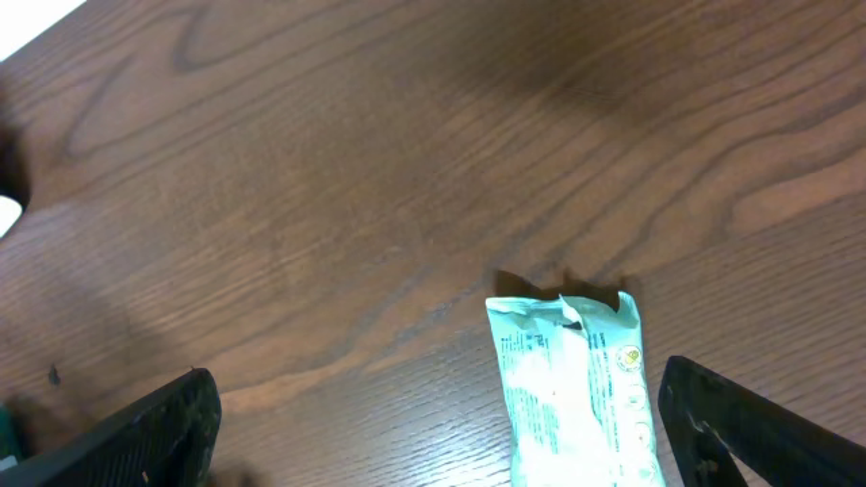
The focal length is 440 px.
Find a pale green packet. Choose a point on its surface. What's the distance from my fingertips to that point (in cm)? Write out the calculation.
Where the fingertips would meet: pixel (428, 402), depth ≈ 9.5 cm
Pale green packet: pixel (570, 346), depth ≈ 21.9 cm
Forward = object depth − fingertip depth = 21.9 − 9.5 = 12.4 cm
Right of the fingertips ≈ 7.1 cm
Down from the fingertips ≈ 1.8 cm
Distance = √(forward² + right² + down²) = √(12.4² + 7.1² + 1.8²) = 14.4 cm
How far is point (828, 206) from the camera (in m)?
0.21
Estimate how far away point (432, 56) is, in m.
0.27
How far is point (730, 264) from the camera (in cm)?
22.4
